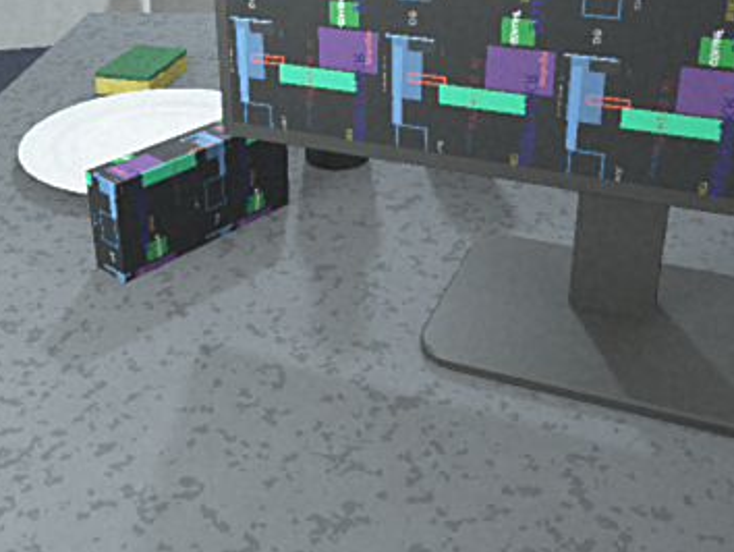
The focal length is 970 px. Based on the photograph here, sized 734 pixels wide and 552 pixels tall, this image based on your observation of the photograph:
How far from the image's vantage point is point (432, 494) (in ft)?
1.766

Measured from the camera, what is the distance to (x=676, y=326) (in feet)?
2.147

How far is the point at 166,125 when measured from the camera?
0.957m

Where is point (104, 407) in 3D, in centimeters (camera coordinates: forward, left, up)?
(59.5, 15.8, -7.8)

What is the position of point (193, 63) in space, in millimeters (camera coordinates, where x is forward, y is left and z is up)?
(1130, 206, 252)

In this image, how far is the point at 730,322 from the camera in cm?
65.9

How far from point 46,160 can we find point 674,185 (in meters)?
0.550

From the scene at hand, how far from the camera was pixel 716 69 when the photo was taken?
55.4 centimetres

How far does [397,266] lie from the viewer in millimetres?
736

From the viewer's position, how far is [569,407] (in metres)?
0.600

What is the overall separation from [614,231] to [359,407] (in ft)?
0.657

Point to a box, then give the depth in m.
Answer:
[181,196], 0.723 m

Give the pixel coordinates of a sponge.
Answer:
(142, 69)

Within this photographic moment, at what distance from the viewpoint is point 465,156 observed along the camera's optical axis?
639 mm
